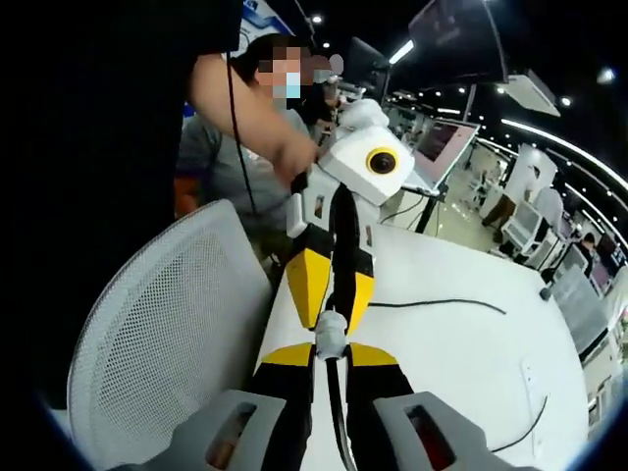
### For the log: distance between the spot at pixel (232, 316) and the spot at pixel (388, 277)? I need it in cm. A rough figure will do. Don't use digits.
thirty-two centimetres

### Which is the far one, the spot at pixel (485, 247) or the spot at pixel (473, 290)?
the spot at pixel (485, 247)

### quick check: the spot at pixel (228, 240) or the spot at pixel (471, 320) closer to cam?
the spot at pixel (228, 240)

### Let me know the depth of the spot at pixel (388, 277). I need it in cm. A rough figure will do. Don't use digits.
forty-three centimetres

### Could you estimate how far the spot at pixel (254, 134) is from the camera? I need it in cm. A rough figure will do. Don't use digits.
twenty-four centimetres

